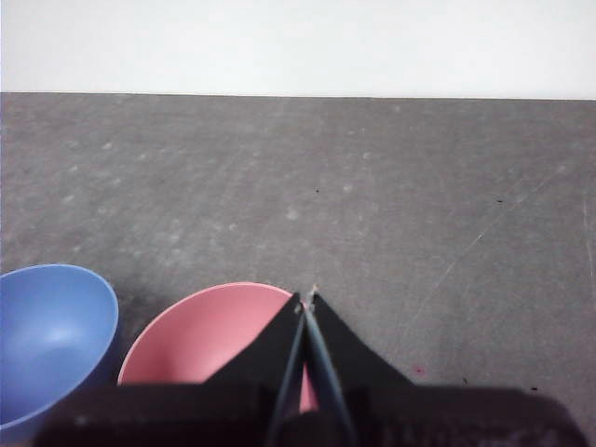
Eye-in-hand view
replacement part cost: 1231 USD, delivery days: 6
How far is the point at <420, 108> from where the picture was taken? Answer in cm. 71.2 cm.
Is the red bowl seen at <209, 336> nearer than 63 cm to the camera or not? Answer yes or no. Yes.
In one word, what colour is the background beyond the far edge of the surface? White
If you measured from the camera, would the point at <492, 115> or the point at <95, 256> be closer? The point at <95, 256>.
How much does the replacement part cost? The replacement part costs 1231 USD.
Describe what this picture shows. A blue bowl and a pink bowl sit on a worn grey surface, with a dark gripper in front at the bottom of the view.
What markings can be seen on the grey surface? Scratches, specks and pale smudges
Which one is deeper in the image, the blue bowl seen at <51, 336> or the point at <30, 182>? The point at <30, 182>.
